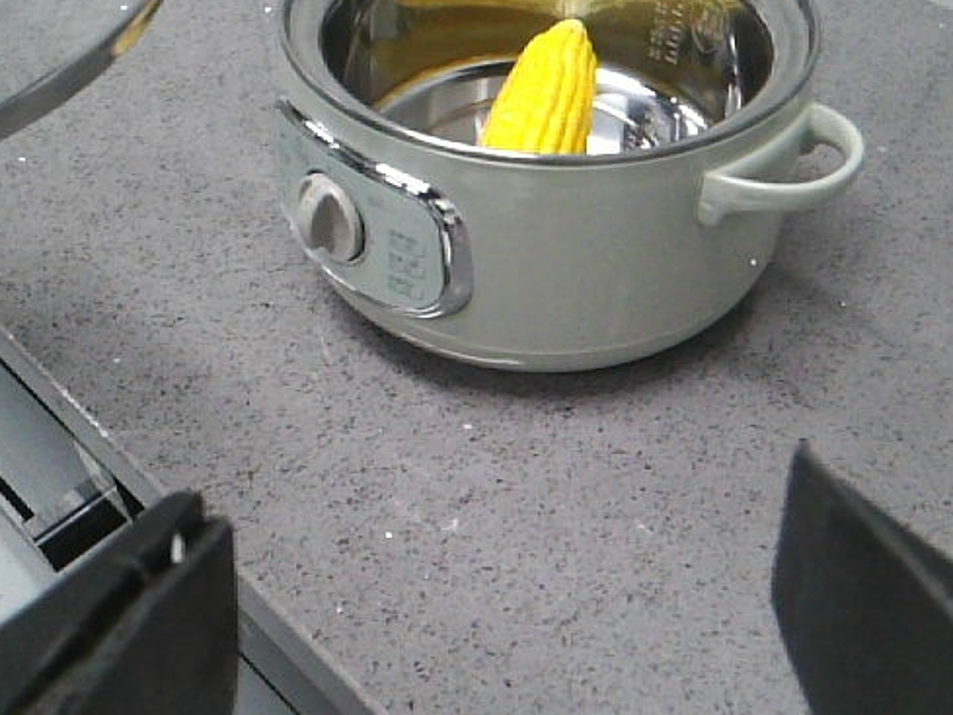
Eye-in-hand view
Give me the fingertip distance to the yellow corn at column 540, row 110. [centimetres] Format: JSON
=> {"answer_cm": 35.1}
